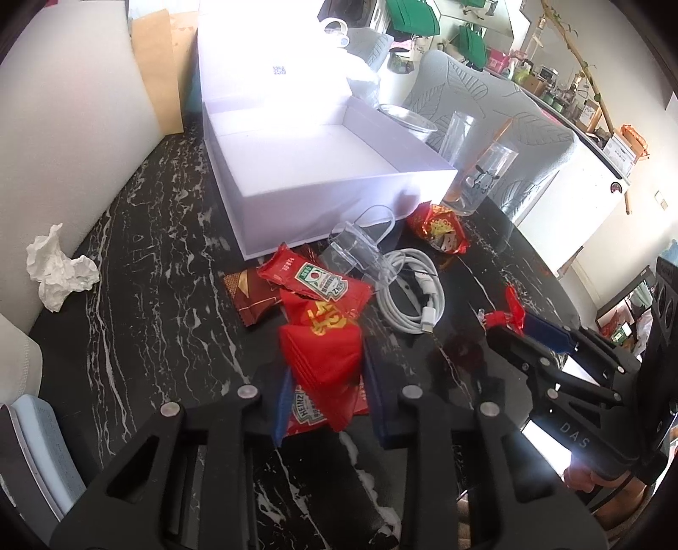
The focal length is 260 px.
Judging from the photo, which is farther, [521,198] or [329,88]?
[521,198]

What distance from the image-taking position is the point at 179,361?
0.137 m

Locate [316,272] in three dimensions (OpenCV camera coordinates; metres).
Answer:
(-0.009, 0.000, 0.174)

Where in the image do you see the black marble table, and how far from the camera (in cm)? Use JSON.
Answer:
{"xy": [148, 304], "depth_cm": 15.2}

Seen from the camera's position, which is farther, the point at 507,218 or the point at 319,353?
the point at 507,218

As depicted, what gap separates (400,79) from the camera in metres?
1.765

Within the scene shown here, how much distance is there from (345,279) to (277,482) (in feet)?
0.452

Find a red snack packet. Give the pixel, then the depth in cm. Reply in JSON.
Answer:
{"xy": [323, 355], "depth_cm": 9.6}

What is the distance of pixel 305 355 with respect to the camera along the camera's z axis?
0.094 m

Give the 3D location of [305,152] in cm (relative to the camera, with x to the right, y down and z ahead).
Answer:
(-3.0, -14.8, 29.8)

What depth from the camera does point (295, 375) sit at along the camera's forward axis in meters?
0.095

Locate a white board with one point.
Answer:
[72,127]

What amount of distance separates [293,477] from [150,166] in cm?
34.1

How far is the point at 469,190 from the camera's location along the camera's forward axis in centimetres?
25.1

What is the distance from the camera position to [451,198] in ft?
0.891

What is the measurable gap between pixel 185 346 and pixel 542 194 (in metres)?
1.763

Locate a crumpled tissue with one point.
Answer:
(57,271)

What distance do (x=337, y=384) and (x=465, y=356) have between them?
13.4 centimetres

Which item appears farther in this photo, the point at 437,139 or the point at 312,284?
the point at 437,139

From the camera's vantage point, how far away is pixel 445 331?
189 millimetres

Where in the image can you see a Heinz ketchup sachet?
(312, 408)

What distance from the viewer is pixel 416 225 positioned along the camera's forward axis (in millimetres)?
232

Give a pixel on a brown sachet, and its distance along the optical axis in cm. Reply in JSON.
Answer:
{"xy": [249, 293], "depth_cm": 16.7}
